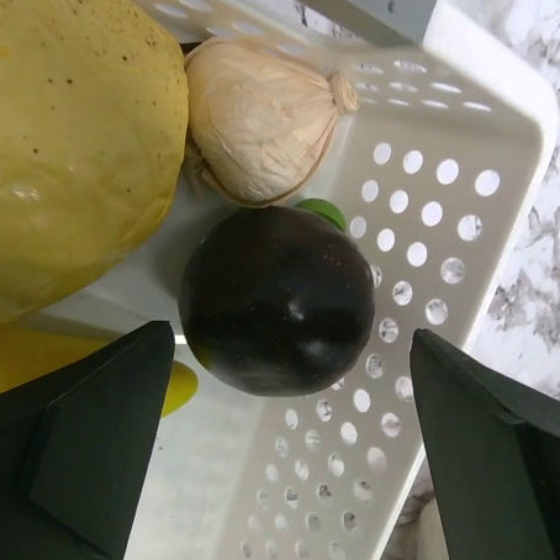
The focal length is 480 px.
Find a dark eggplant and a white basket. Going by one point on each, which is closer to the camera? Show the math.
Dark eggplant: pixel (275, 299), depth ~ 13.2 cm
White basket: pixel (440, 212), depth ~ 16.2 cm
Comparison: 13.2 < 16.2
Closer to the camera: dark eggplant
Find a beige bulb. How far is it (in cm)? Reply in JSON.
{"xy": [262, 120], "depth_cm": 12.9}
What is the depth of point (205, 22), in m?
0.12
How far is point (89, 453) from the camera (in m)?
0.09
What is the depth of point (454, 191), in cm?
15.9
